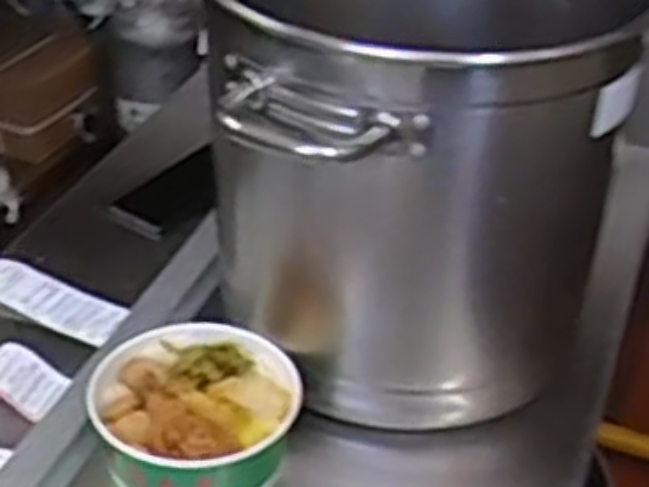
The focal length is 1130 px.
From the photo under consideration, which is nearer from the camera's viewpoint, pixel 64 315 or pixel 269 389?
pixel 269 389

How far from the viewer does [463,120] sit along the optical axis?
83.2 centimetres

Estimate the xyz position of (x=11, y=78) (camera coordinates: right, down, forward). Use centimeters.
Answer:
(-67.1, -35.4, 242.2)

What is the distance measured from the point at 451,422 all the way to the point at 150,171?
0.41 metres

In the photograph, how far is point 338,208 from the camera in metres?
0.88

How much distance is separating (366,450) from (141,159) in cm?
38.4

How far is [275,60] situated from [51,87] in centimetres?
176.9

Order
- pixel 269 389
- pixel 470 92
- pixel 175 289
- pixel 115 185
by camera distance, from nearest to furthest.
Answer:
1. pixel 470 92
2. pixel 269 389
3. pixel 175 289
4. pixel 115 185

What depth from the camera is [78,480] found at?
35.63 inches

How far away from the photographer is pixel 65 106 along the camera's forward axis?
8.125 feet

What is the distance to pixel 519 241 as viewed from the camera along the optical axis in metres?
0.91

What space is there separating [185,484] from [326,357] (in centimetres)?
16.9

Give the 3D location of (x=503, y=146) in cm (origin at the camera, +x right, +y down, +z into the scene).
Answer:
(13.4, -7.2, 84.8)

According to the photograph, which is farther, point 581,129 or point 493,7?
point 493,7

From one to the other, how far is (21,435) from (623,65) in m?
0.55

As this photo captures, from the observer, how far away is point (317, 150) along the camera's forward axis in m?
0.74

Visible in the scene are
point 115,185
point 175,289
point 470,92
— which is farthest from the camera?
point 115,185

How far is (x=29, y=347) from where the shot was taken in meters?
0.98

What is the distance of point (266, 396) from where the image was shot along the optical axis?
901 millimetres

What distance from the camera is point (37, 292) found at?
3.459 ft

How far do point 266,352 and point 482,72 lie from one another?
11.53 inches

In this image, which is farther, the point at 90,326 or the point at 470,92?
the point at 90,326

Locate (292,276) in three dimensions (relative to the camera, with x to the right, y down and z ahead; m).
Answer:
(-0.026, 0.027, 0.922)
